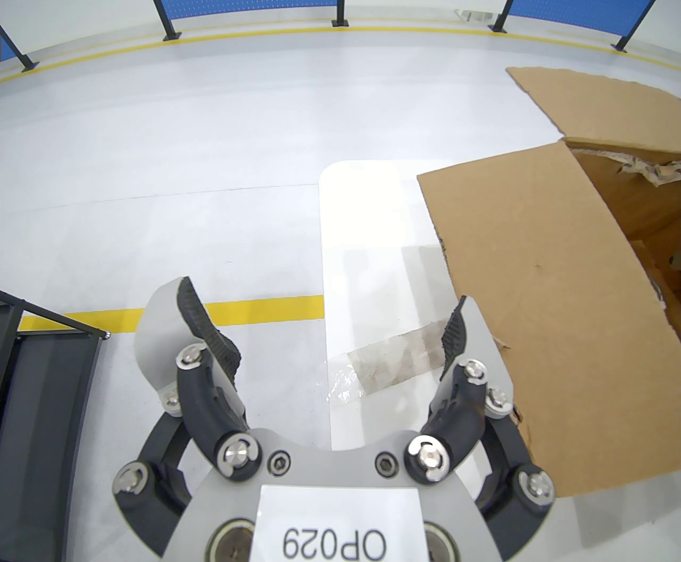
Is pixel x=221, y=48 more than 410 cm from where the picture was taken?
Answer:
No
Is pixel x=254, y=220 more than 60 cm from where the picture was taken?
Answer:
Yes
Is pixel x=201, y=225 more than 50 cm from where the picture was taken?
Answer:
Yes
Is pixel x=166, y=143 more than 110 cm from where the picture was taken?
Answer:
Yes
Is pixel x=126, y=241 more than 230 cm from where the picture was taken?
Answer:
No
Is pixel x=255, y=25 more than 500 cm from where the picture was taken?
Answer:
No
